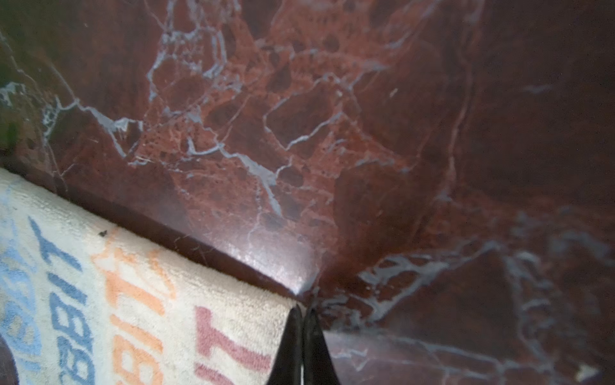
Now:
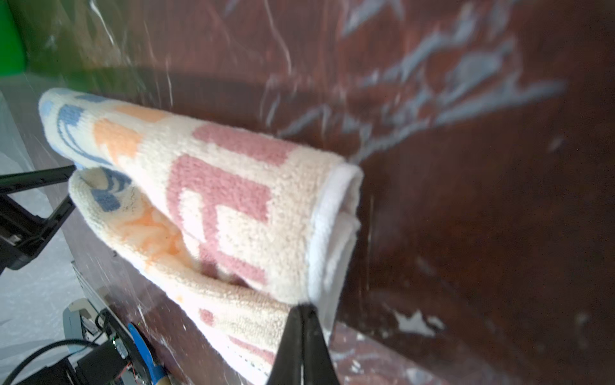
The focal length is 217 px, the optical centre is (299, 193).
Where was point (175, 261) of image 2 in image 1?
out of view
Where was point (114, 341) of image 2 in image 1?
out of view
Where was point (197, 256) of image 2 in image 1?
out of view
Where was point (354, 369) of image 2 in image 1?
out of view
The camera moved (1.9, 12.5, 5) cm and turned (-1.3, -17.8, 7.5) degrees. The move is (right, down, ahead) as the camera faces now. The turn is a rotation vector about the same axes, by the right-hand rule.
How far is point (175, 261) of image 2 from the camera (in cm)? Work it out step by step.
In image 1: out of view, so can't triangulate
Depth by eye ≈ 11.1 cm
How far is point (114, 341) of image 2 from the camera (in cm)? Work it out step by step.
In image 1: out of view, so can't triangulate
Depth by eye ≈ 40.6 cm
